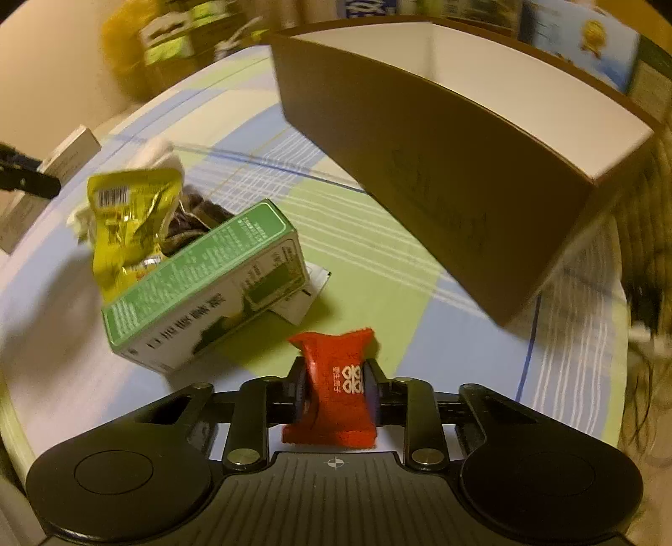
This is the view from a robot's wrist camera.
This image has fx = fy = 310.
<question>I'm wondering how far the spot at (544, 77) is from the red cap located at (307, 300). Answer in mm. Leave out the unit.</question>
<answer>no red cap in this image</answer>
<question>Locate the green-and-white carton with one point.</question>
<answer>(202, 286)</answer>
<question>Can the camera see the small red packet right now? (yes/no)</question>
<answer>yes</answer>
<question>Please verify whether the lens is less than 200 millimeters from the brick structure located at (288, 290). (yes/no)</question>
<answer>no brick structure visible</answer>
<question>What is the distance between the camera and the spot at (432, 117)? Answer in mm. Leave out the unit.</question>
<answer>142</answer>
